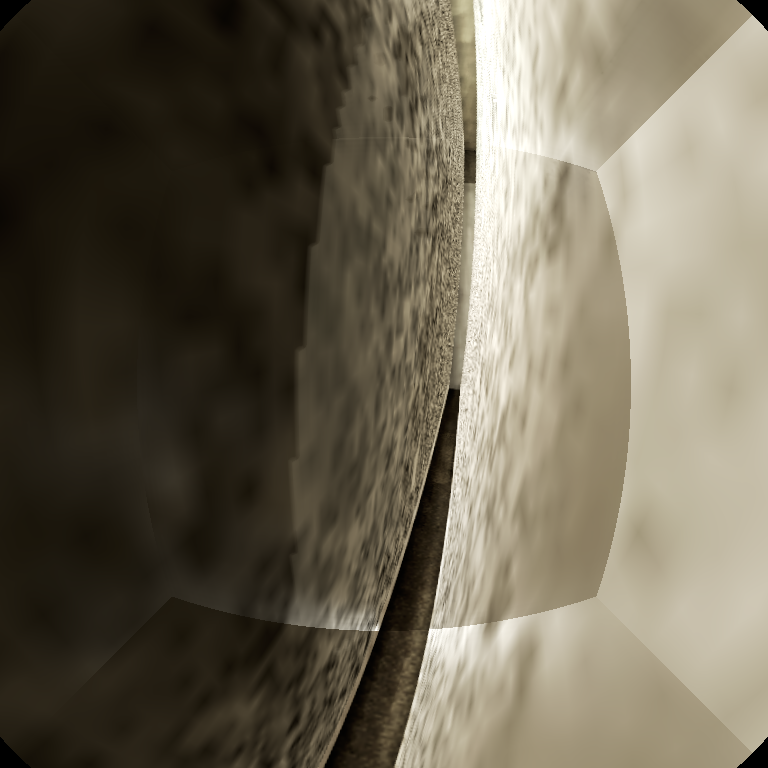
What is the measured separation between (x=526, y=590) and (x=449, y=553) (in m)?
0.584

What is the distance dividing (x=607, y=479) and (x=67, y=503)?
5.25 inches

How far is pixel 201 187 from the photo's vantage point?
6.8 cm

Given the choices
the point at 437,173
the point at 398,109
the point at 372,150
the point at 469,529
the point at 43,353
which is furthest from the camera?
the point at 437,173

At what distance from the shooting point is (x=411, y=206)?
0.349 m

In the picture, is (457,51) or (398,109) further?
(457,51)

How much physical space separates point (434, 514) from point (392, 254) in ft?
3.403

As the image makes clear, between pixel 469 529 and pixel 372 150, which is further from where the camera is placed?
pixel 469 529

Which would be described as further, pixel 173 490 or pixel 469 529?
pixel 469 529

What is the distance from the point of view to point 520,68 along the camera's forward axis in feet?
0.518

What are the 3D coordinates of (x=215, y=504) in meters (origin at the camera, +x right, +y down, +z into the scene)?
(-0.059, 0.043, 0.094)

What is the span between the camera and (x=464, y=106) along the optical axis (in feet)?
5.604

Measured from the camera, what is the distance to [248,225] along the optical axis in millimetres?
93

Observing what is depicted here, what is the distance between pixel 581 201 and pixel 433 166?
21.05 inches

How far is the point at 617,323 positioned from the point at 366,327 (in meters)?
0.190

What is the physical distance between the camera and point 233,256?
0.295 ft

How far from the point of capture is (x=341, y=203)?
6.35 inches

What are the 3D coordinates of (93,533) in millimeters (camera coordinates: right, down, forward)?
(-70, 36, 46)

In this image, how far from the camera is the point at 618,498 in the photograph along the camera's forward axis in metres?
0.059

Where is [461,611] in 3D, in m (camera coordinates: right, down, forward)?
(0.078, 0.228, 0.251)

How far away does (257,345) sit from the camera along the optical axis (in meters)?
0.112

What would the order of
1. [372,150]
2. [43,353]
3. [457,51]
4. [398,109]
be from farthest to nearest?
[457,51] > [398,109] > [372,150] > [43,353]

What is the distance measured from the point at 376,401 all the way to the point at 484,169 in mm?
1037
